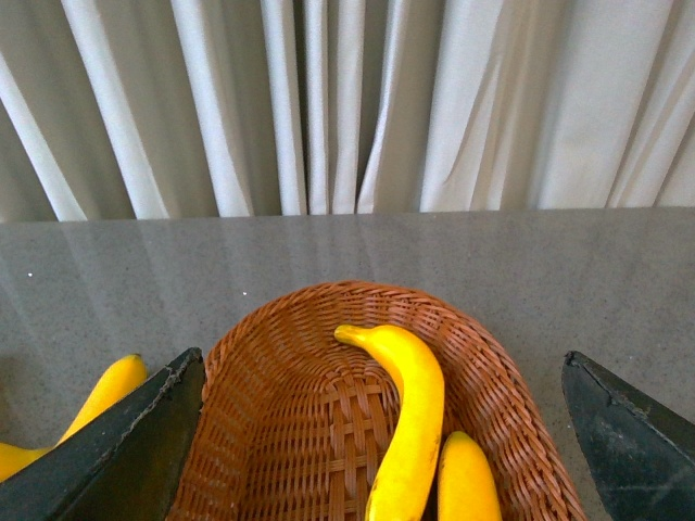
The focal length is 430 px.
**If this photo were printed on thin paper and viewed through the back against a light, would the table banana at (x=104, y=395) appear to the left or right of the long curved banana at (x=418, y=424)? Format: JSON**
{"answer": "right"}

**For 'the gripper does not have the table banana at (x=104, y=395) on its ___ side' to be inaccurate in the camera view, which word goes in the blank, left or right? Format: JSON**
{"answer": "left"}

